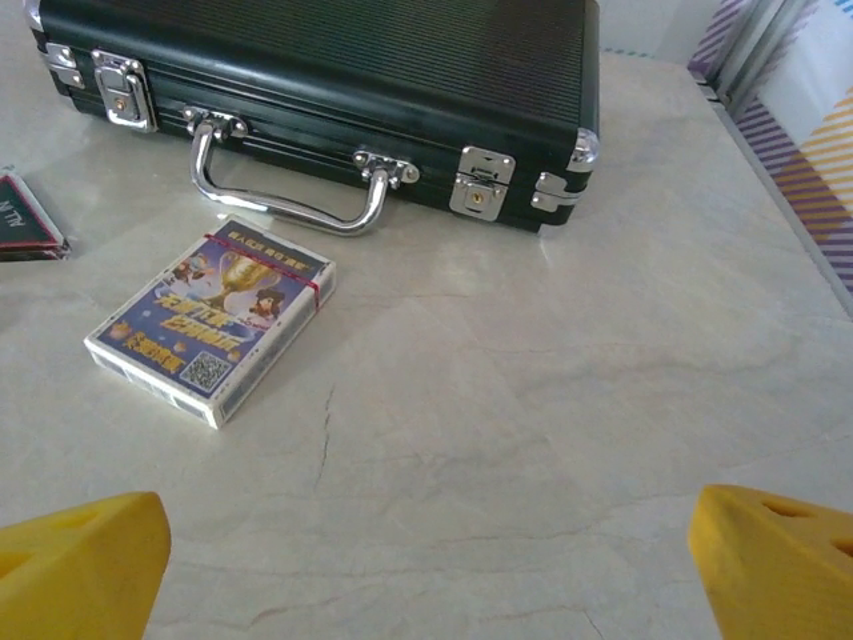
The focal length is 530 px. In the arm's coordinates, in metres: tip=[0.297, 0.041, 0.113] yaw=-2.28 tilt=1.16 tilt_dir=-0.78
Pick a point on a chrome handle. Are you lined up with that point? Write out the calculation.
Chrome handle: at (208, 127)
Going straight down, the gripper lands at: (377, 628)
Offset right in the image ≈ -0.104 m
Offset up in the image ≈ 0.219 m
Image right, in the arm's axes = (cos(yaw), sin(yaw)) = (cos(-2.28), sin(-2.28)) = (-0.651, -0.759)
Image up, in the arm's axes = (-sin(yaw), cos(yaw)) = (0.759, -0.651)
Move = offset right × image right + offset up × image up = -0.104 × (-0.651, -0.759) + 0.219 × (0.759, -0.651) = (0.234, -0.064) m
Target = tip + move = (0.297, 0.041) + (0.234, -0.064) = (0.531, -0.023) m
Distance to move = √(0.234² + (-0.064)²) = 0.243 m
Lined up (within 0.02 m)? 0.243 ≥ 0.02, so no
